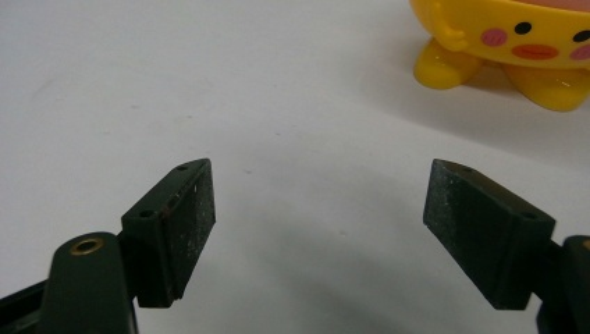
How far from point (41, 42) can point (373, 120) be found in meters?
0.251

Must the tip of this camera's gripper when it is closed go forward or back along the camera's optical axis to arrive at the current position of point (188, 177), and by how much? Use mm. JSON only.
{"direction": "back", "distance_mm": 28}

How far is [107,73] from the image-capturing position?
0.655ft

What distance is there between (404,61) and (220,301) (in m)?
0.169

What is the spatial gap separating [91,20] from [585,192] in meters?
0.333

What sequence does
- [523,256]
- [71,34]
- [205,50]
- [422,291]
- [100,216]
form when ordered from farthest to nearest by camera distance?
[71,34]
[205,50]
[100,216]
[422,291]
[523,256]

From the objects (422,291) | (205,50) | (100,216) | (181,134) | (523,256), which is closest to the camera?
(523,256)

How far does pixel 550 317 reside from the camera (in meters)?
0.064

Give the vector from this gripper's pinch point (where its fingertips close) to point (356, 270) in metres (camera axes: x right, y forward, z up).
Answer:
(0.016, 0.010, -0.035)

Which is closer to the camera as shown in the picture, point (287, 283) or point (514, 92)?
point (287, 283)

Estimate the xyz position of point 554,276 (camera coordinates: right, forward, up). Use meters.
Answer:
(0.056, 0.064, -0.023)

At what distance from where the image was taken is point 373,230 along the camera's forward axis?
13.1 cm

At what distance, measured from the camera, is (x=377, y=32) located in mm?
206

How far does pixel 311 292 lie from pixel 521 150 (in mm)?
124

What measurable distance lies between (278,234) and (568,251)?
0.313 ft

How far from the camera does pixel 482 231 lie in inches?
3.01

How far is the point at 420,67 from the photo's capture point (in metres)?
0.174

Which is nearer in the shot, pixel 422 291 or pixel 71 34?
pixel 422 291

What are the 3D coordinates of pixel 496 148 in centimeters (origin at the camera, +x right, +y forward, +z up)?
(10.1, 15.0, 0.9)

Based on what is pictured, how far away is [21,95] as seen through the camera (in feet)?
0.632

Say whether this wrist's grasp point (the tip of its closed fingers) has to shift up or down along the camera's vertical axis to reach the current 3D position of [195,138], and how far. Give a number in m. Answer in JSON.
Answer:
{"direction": "up", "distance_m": 0.022}

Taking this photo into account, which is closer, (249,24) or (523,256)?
(523,256)

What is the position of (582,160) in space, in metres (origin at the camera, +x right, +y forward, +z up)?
(0.137, 0.143, 0.003)

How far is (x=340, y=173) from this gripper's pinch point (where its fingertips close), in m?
0.037

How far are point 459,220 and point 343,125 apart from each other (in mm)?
89

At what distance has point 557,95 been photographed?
15.6 cm

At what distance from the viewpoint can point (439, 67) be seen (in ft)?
0.545
